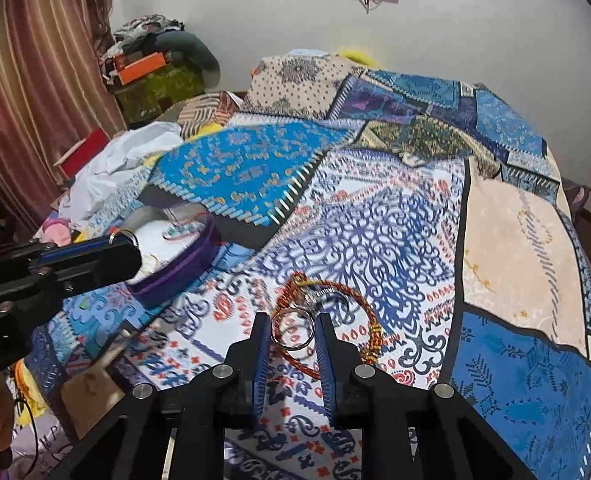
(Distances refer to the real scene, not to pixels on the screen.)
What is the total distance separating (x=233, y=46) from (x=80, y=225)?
1400mm

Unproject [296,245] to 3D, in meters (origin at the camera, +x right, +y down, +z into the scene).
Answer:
(0.001, 0.004, 0.170)

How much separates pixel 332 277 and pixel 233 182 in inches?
7.50

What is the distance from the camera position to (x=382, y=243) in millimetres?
162

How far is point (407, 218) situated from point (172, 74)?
1675 mm

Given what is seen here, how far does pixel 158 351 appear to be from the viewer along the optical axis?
12.7cm

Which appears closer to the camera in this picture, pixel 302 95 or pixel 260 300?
pixel 260 300

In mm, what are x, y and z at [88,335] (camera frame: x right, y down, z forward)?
(-184, 82, 167)

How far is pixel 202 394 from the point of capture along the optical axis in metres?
0.062

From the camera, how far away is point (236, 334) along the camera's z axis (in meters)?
0.139

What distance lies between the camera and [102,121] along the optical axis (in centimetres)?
127.8

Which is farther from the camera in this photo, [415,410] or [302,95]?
[302,95]

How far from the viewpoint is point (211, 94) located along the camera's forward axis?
0.939m

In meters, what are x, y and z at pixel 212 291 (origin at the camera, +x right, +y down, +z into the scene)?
(-0.052, 0.032, 0.157)

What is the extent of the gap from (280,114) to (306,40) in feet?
3.402

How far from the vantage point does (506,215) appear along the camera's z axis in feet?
0.682

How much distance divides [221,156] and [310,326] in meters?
0.266

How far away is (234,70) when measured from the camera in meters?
1.414

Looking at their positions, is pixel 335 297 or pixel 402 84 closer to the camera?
pixel 335 297

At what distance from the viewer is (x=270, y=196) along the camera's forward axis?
271 millimetres

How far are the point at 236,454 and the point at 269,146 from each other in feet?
1.105

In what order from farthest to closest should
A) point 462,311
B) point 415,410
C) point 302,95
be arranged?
point 302,95, point 462,311, point 415,410

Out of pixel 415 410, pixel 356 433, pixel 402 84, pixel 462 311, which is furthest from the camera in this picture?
pixel 402 84
